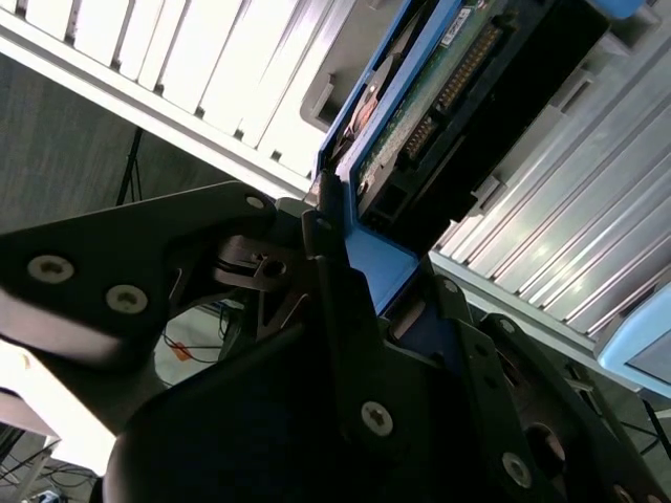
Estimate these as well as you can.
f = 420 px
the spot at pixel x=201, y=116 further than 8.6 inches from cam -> Yes.
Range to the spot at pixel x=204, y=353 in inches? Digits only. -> 58.1
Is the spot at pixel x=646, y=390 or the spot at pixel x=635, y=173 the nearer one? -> spot at pixel x=635, y=173
